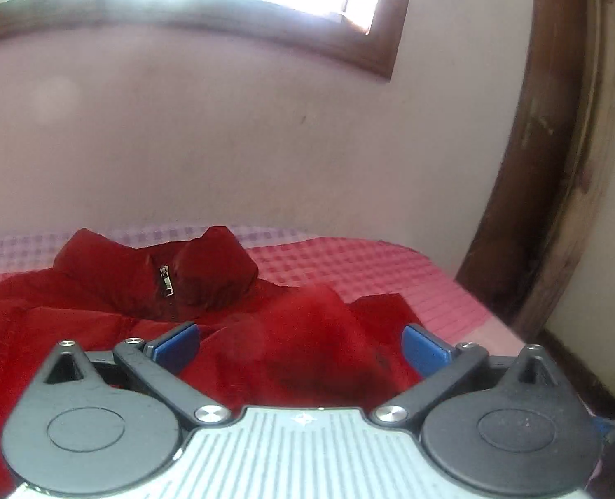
Looking at pixel (562, 349) and pixel (128, 381), the camera sits closer to pixel (128, 381).
The straight-line distance between pixel (128, 381) and pixel (415, 141) is 61.9 cm.
Pixel (415, 141) is at a depth of 56.8 cm.
Looking through the camera, pixel (426, 463) is about 4.3 cm away.
From the lens, pixel (138, 102) is about 34.7 cm away.
